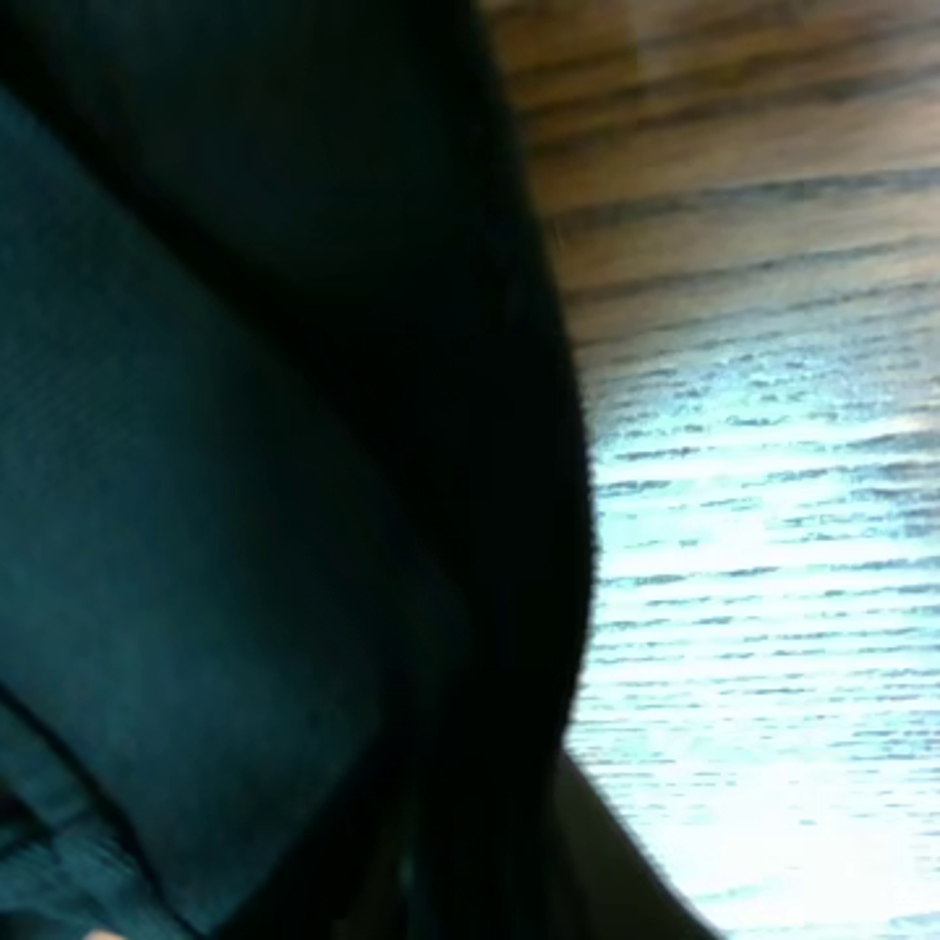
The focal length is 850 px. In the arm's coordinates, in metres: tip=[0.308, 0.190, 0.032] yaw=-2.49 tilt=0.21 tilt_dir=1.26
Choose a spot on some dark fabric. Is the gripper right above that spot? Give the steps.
Dark fabric: at (113, 544)
Where the gripper would land: (507, 570)
Gap right in the image ~ -0.064 m
Gap up in the image ~ -0.003 m
Image right, in the arm's axes = (cos(yaw), sin(yaw)) = (cos(-2.49), sin(-2.49)) = (-0.795, -0.606)
Image up, in the arm's axes = (-sin(yaw), cos(yaw)) = (0.606, -0.795)
Move = gap right * image right + gap up * image up = -0.064 * (-0.795, -0.606) + (-0.003) * (0.606, -0.795) = (0.049, 0.041) m
Goal = tip + move = (0.308, 0.190) + (0.049, 0.041) = (0.357, 0.231) m
Distance to move = sqrt(0.049**2 + 0.041**2) = 0.064 m
Lined up (within 0.02 m)? 0.064 >= 0.02, so no
